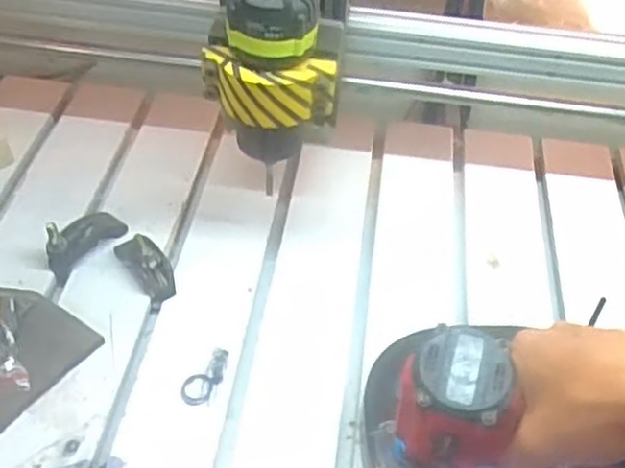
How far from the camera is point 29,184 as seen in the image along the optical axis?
0.821 metres

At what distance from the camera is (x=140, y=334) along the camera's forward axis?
70.0cm

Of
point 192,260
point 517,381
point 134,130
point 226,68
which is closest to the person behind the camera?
point 517,381

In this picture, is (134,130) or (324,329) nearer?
(324,329)

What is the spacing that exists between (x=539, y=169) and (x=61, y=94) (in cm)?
63.4

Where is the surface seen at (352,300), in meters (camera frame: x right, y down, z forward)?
(0.042, 0.070, 0.738)

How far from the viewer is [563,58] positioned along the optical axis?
69.2 centimetres

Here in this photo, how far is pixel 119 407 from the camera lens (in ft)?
2.111

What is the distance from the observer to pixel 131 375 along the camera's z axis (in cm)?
66.5

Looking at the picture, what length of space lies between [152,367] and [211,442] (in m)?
0.095

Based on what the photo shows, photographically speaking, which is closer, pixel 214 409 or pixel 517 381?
pixel 517 381

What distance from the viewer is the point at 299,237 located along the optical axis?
79.3cm

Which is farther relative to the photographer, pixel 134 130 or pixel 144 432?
pixel 134 130

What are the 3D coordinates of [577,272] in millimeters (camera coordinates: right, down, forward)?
(293, 43, 771)

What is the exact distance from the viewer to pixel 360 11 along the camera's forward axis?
2.332 feet

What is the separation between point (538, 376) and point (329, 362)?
0.334 metres

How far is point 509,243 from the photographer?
799mm

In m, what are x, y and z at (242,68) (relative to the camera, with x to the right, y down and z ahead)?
(-0.058, -0.137, 0.591)

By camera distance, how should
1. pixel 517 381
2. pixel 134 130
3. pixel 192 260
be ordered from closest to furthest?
pixel 517 381 → pixel 192 260 → pixel 134 130

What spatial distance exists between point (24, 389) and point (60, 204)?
24.5 cm

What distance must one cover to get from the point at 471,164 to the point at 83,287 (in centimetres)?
47.9

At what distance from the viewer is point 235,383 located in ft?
2.185

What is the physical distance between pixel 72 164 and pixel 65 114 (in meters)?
0.108
